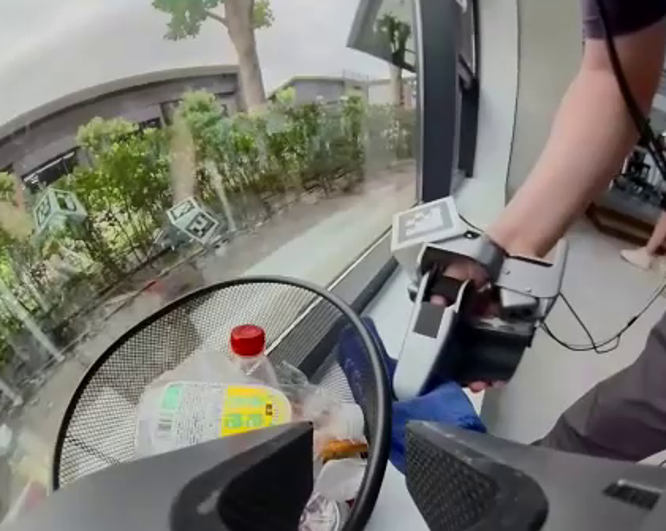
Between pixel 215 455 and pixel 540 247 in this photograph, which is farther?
pixel 540 247

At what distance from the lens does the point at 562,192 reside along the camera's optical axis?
173 mm

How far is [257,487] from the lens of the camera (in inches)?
2.27

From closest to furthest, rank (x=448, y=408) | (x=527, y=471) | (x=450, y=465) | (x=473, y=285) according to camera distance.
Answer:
1. (x=527, y=471)
2. (x=450, y=465)
3. (x=448, y=408)
4. (x=473, y=285)

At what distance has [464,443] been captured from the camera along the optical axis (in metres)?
0.065

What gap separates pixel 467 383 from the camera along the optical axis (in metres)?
0.147

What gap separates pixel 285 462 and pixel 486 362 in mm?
152

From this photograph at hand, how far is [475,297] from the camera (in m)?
0.160

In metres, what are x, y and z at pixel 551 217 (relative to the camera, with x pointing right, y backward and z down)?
(0.206, -0.179, -0.056)

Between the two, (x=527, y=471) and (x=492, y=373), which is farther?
(x=492, y=373)

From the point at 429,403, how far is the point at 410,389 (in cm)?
1.5

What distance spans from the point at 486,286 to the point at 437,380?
80 millimetres

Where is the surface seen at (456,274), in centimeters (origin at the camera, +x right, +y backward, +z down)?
(9.3, -16.7, 0.4)

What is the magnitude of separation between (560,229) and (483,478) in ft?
0.813

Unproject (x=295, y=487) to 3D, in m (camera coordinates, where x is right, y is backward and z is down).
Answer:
(-0.019, -0.075, 0.094)

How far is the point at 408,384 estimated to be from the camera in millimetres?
132

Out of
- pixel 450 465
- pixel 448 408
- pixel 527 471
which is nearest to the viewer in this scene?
pixel 527 471

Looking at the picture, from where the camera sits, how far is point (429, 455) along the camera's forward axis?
0.243 feet

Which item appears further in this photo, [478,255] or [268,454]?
[478,255]

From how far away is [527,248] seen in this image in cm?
17.6

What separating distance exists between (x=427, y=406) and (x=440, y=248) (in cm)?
11.4

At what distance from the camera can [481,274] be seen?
154mm

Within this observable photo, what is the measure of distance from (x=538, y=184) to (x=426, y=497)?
0.902 feet
